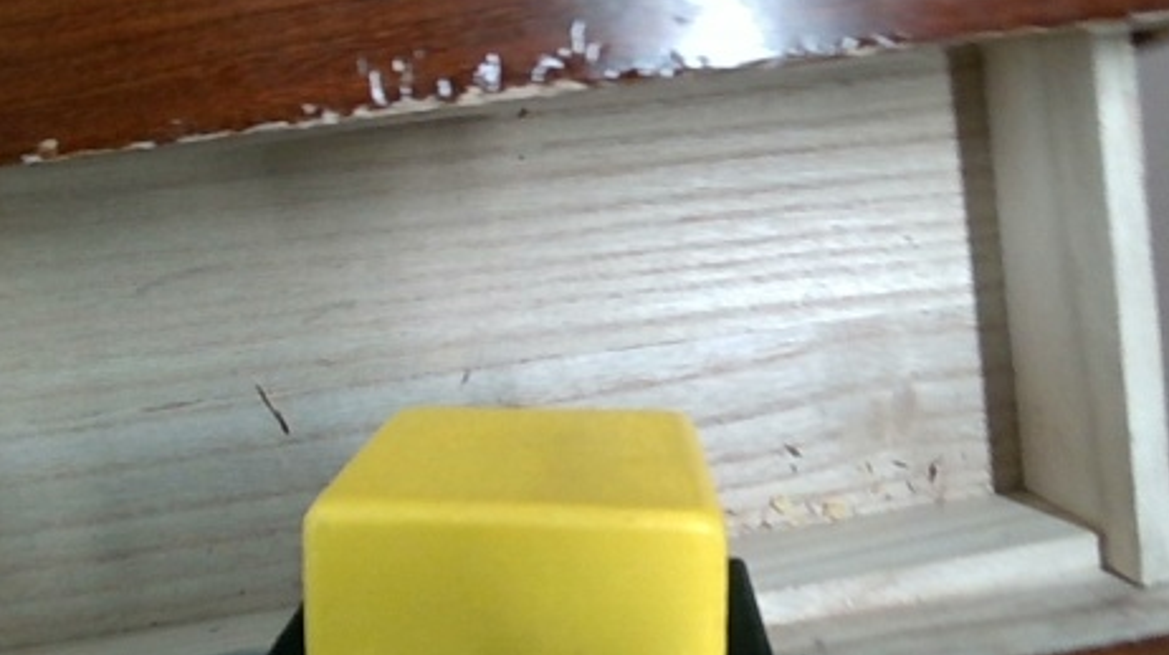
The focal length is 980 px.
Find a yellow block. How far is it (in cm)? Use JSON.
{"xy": [514, 567], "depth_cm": 11.9}
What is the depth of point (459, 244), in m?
0.257
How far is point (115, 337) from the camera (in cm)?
24.9
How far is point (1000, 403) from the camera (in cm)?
27.3
